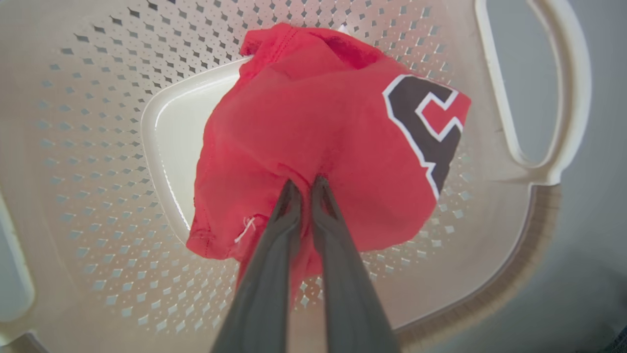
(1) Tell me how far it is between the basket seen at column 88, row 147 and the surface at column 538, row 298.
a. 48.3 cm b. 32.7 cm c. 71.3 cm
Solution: a
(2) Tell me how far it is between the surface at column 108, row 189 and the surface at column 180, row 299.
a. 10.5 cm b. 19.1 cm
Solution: a
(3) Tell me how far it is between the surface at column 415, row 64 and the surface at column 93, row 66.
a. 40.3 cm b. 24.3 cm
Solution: b
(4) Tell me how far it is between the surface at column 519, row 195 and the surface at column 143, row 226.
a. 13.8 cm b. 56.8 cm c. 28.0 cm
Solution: c
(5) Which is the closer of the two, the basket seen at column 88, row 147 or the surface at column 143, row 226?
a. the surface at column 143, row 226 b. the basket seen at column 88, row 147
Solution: b
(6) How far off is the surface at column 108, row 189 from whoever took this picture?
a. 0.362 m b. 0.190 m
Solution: b
